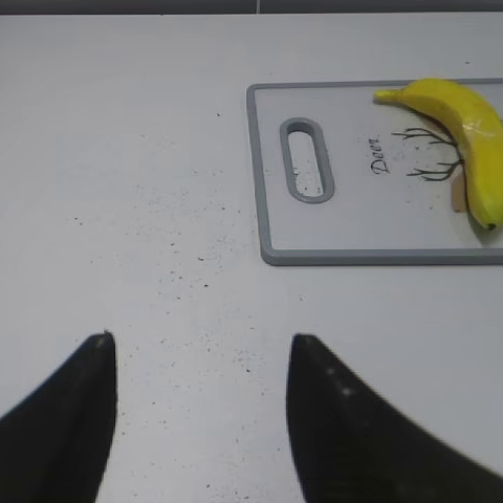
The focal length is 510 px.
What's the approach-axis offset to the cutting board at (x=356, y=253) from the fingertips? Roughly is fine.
Approx. 0.27 m.
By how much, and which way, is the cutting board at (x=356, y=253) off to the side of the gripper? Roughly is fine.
0.12 m right.
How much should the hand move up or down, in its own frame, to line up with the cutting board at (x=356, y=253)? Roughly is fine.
0.08 m down.
